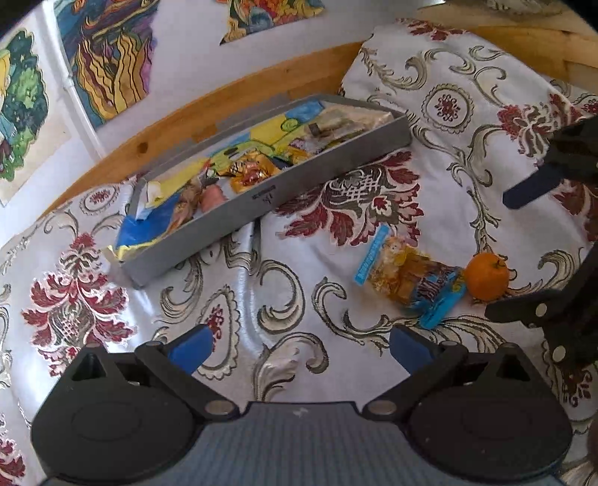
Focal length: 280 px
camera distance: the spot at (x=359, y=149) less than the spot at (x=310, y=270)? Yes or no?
no
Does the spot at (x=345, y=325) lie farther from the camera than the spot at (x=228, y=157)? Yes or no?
no
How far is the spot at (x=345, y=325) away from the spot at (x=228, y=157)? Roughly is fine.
about 13 inches
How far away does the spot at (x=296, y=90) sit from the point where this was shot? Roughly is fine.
about 17 inches
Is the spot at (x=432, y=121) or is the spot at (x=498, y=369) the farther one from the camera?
the spot at (x=432, y=121)
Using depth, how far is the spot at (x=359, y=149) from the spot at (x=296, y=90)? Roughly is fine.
about 10 inches
